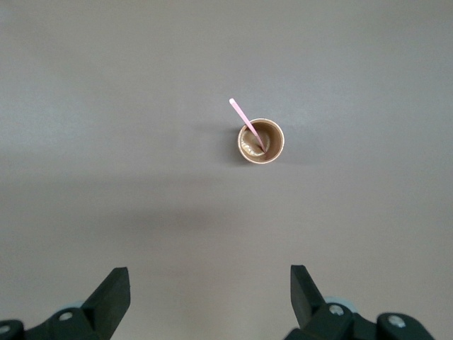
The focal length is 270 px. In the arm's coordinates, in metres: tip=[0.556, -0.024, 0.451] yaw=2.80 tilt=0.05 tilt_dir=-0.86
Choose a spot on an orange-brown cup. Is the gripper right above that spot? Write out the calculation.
Orange-brown cup: at (269, 149)
Going straight down, the gripper lands at: (230, 179)
Gap right in the image ≈ 0.084 m
Gap up in the image ≈ 0.066 m
Image right, in the arm's axes = (cos(yaw), sin(yaw)) = (cos(2.80), sin(2.80)) = (-0.942, 0.335)
Image up, in the arm's axes = (-sin(yaw), cos(yaw)) = (-0.335, -0.942)
Move = gap right × image right + gap up × image up = 0.084 × (-0.942, 0.335) + 0.066 × (-0.335, -0.942) = (-0.101, -0.034) m
Target = tip + move = (0.556, -0.024) + (-0.101, -0.034) = (0.455, -0.058) m
Distance to move = √((-0.101)² + (-0.034)²) = 0.107 m
Lined up (within 0.02 m)? 0.107 ≥ 0.02, so no
